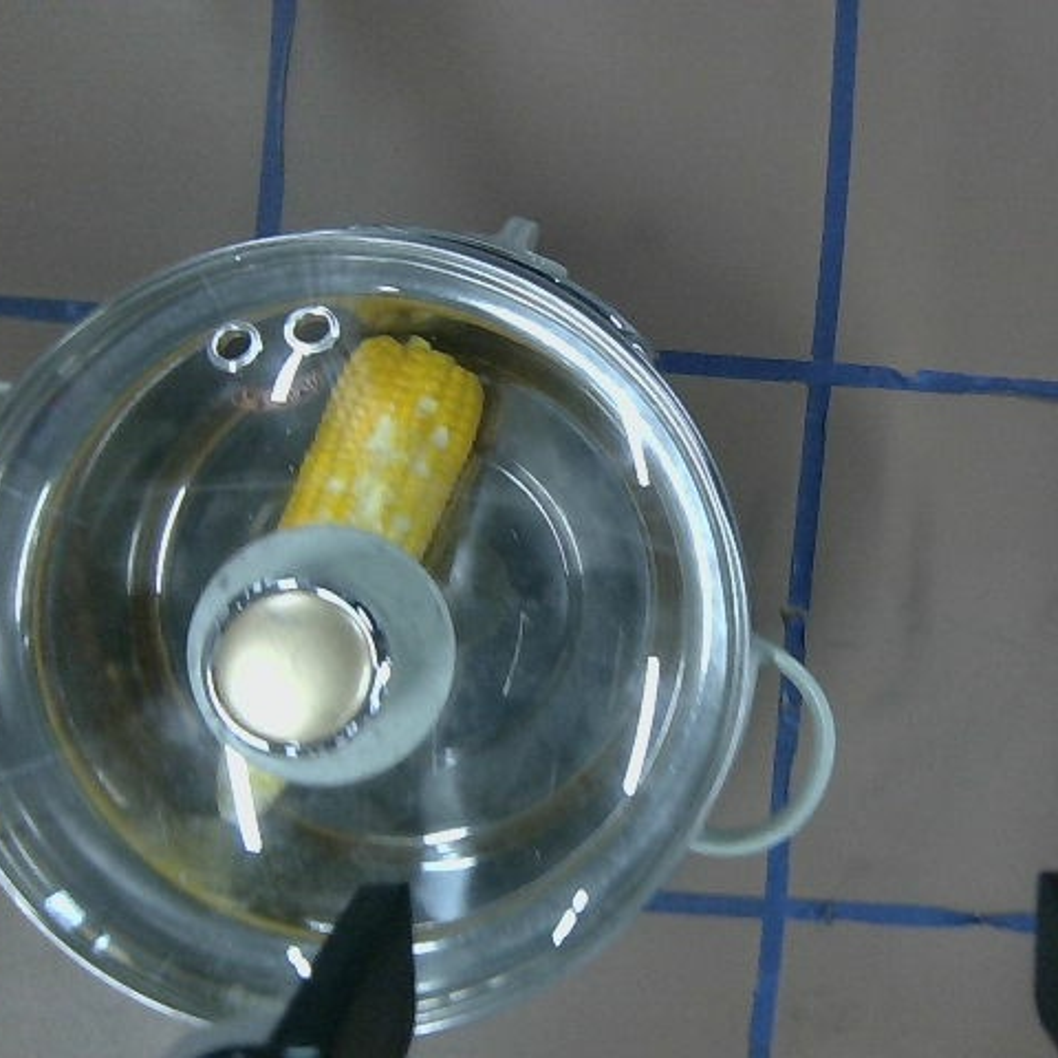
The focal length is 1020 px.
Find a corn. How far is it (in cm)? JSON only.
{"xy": [395, 439], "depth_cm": 34.2}
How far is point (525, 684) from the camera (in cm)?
40.5
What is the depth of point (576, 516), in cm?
38.9
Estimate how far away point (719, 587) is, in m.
0.312
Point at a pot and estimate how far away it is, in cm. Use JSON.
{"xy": [340, 574], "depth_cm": 25.7}
